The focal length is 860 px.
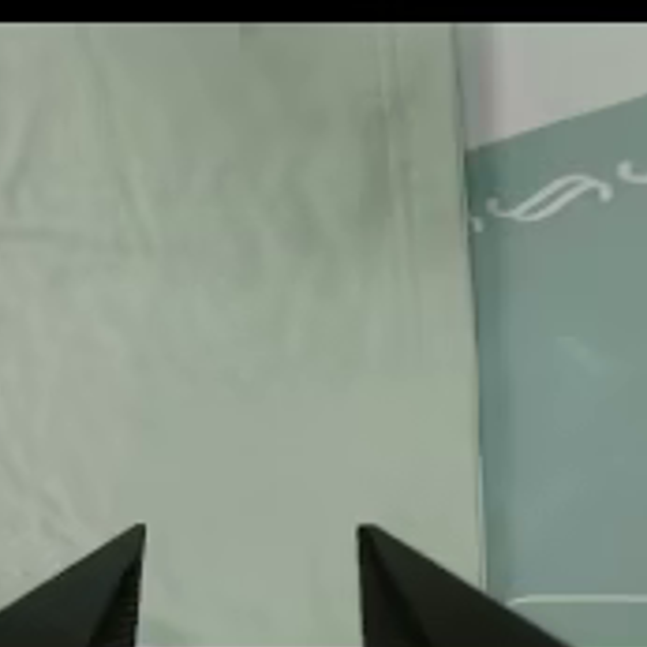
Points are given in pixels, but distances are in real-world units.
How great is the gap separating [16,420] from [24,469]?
23 millimetres

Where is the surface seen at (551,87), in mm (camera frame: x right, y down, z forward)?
(61, -63, 242)

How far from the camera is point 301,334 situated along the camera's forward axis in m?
0.294

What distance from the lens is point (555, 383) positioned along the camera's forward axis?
25.6 cm

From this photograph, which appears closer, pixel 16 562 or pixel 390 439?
pixel 390 439

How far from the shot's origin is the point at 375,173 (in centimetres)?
27.1

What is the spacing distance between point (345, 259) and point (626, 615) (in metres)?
0.137

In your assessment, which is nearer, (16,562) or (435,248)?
(435,248)

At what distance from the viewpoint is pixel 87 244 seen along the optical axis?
0.333 m

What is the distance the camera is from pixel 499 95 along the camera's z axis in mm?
249

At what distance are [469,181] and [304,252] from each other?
0.060 meters

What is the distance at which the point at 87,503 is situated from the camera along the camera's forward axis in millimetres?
360

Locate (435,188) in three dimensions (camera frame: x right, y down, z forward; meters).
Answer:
(0.033, -0.040, 0.262)

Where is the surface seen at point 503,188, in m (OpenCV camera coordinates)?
(0.051, -0.038, 0.253)

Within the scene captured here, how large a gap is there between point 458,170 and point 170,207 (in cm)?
10.8

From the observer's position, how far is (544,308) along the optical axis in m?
0.253

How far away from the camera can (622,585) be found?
25.7cm

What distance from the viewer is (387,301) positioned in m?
0.276

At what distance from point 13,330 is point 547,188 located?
9.13 inches

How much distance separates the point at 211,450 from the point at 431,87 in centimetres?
15.2
